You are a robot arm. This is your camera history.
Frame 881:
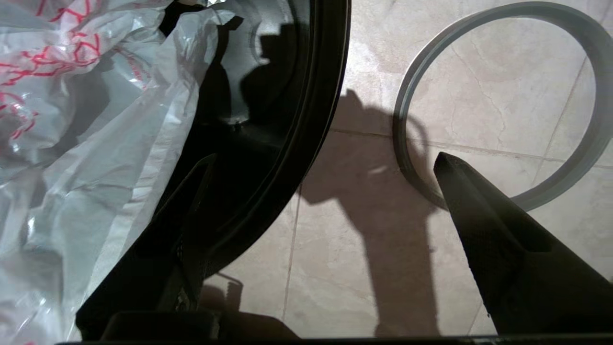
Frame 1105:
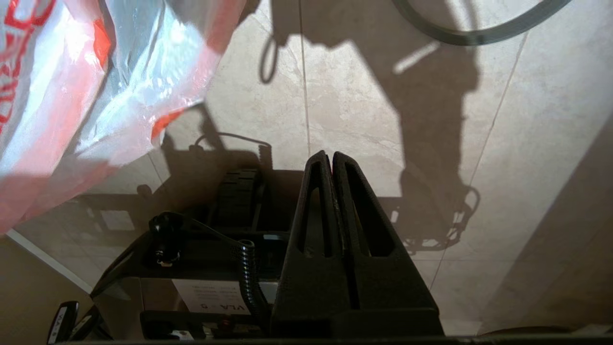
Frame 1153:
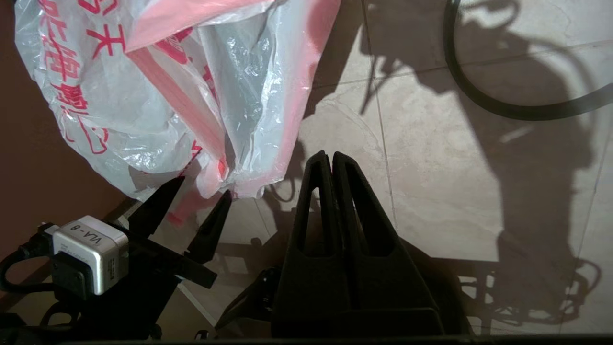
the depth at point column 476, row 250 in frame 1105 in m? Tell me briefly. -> It's about 0.711 meters away.
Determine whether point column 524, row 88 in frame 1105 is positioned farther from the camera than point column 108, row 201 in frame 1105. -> no
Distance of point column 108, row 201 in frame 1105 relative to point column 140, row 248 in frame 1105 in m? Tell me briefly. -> I get 0.327 meters.
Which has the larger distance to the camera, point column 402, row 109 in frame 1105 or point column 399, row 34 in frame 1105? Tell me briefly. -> Point column 402, row 109 in frame 1105 sits farther back.
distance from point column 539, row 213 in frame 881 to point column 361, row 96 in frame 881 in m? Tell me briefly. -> approx 0.299 meters
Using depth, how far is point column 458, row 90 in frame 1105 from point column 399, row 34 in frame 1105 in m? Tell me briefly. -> Roughly 0.131 meters.
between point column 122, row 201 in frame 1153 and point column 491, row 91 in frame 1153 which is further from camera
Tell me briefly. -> Point column 122, row 201 in frame 1153 sits farther back.
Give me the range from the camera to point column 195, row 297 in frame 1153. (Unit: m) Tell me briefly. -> It's roughly 1.078 meters from the lens.
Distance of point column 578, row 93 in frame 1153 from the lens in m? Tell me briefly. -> I'd say 0.402 meters.
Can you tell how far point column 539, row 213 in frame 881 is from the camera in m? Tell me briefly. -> Roughly 0.418 meters from the viewpoint.
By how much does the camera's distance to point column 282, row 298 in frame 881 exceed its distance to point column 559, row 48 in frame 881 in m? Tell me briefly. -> Around 0.141 meters, I think.
